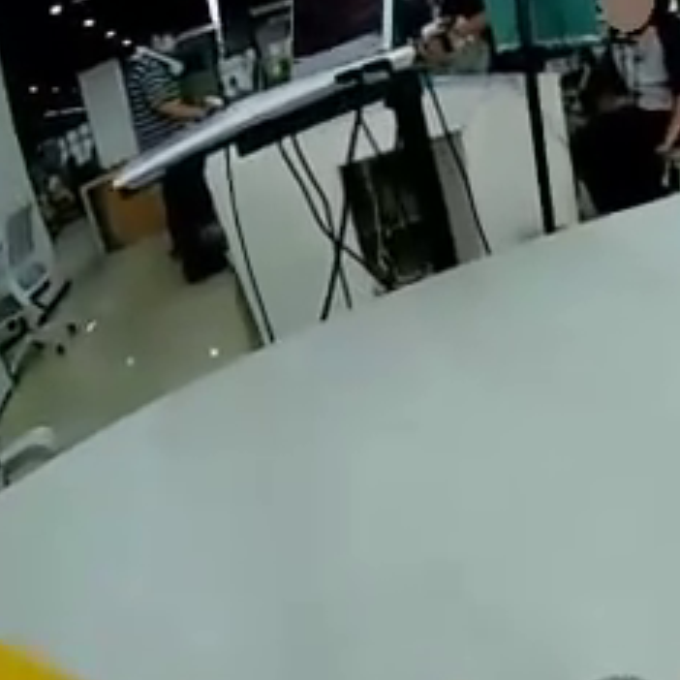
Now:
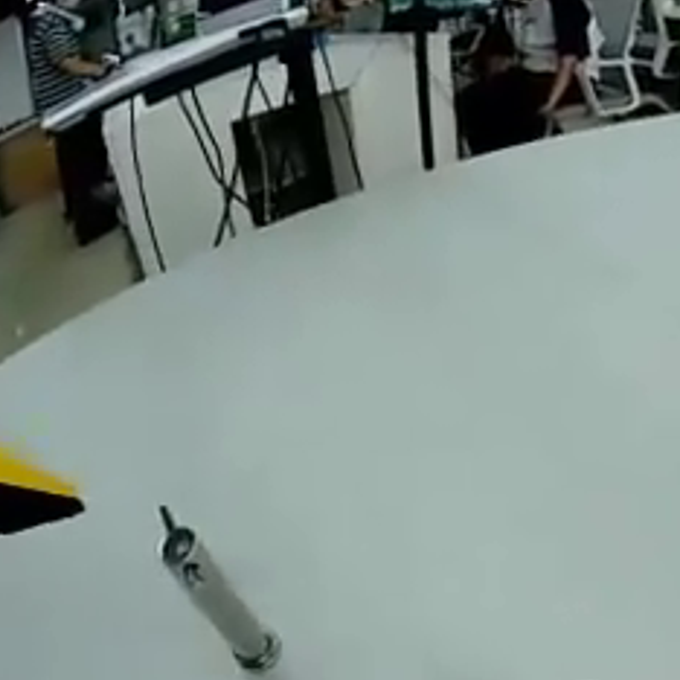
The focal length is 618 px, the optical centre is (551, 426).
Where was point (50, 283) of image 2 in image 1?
[159, 319]
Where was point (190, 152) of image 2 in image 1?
[293, 202]
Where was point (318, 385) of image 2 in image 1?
[424, 532]
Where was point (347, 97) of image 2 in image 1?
[459, 139]
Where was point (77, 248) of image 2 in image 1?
[186, 285]
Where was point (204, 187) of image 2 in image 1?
[311, 238]
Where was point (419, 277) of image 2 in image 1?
[550, 377]
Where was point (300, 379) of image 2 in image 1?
[402, 521]
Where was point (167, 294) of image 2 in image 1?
[247, 383]
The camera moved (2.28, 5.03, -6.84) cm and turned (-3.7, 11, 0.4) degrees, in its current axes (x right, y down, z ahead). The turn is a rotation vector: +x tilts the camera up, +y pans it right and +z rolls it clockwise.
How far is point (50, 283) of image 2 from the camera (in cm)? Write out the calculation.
Match in image 1: (159, 319)
Lens distortion: too large to triangulate
Depth ≈ 220.0 cm
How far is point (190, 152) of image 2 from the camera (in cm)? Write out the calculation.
Match in image 1: (293, 202)
Lens distortion: too large to triangulate
Depth ≈ 152.5 cm
